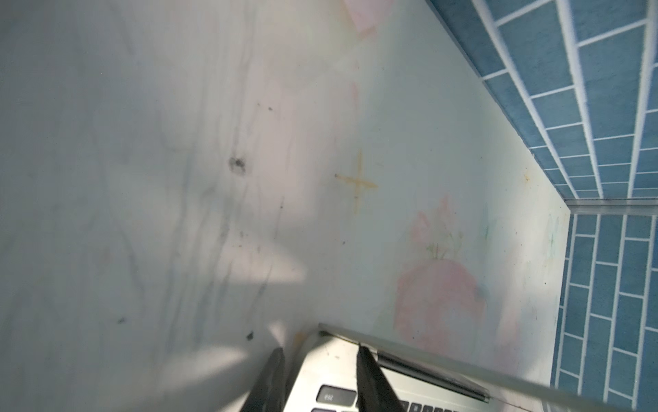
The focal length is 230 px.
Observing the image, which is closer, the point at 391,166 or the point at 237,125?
the point at 237,125

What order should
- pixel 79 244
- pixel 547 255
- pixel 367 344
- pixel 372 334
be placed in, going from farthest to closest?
pixel 547 255 > pixel 372 334 > pixel 367 344 > pixel 79 244

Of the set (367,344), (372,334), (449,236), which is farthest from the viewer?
(449,236)

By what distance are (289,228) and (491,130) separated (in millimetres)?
258

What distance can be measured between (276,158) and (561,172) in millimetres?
517

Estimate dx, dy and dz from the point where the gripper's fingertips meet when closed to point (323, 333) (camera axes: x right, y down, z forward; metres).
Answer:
(0.001, -0.001, 0.013)

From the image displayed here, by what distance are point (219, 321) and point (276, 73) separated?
0.089 m

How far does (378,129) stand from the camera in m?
0.127

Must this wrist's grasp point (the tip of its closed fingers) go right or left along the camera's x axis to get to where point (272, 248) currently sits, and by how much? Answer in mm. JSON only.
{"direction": "left", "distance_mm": 20}

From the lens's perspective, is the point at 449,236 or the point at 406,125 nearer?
the point at 406,125

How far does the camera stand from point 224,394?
84 millimetres

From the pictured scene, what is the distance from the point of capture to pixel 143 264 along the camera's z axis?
0.224 ft

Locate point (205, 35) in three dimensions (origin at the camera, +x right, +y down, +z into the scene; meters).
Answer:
(-0.038, -0.056, 0.075)

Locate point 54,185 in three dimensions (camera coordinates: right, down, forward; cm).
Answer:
(-6.7, -0.8, 5.7)

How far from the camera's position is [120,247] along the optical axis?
65mm

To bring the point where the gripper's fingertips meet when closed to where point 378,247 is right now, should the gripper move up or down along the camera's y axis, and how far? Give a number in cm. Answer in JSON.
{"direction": "up", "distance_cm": 3.6}

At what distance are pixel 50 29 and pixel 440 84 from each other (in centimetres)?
19.8

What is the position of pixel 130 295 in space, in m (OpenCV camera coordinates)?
(-0.056, 0.020, 0.067)

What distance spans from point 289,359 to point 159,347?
50 millimetres

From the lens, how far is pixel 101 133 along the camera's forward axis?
6.2cm

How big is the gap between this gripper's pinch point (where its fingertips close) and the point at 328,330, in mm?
13

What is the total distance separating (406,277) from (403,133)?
0.086 m

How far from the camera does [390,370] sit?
0.420 ft

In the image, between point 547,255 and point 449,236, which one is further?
point 547,255

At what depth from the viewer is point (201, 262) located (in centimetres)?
7.7

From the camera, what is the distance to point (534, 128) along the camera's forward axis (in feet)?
0.941

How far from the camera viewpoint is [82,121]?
6.0cm
